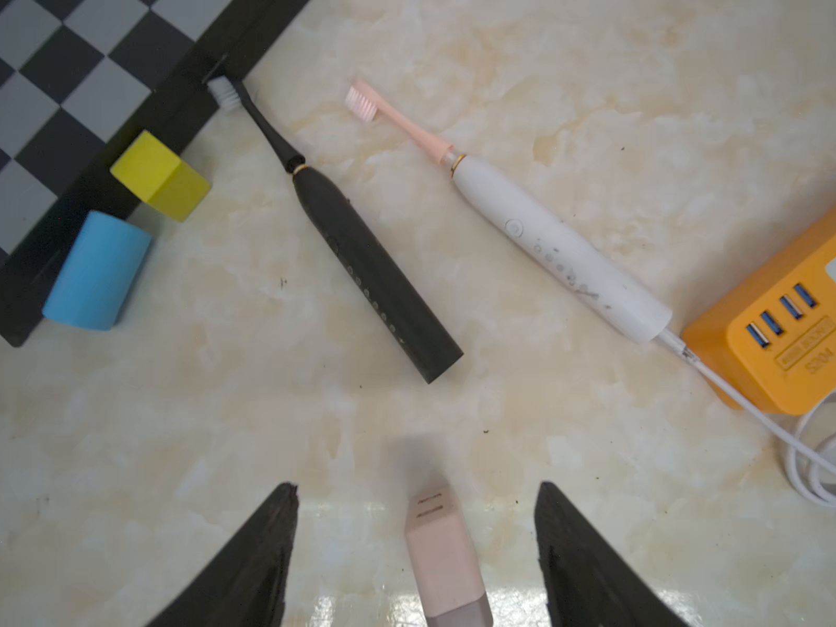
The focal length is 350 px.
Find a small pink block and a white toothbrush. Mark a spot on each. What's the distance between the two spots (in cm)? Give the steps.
Small pink block: at (444, 547), depth ≈ 14.7 cm
White toothbrush: at (560, 255), depth ≈ 18.5 cm
Offset in the image plane ≈ 13.6 cm
Depth offset = 18.5 - 14.7 = 3.8 cm
Straight-line distance = √(offset in the image plane² + depth offset²) = √(13.6² + 3.8²) = 14.1 cm
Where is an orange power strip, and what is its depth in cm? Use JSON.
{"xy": [810, 346], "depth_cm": 16.5}
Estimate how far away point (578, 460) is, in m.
0.187
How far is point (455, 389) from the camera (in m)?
0.195
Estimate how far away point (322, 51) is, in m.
0.233
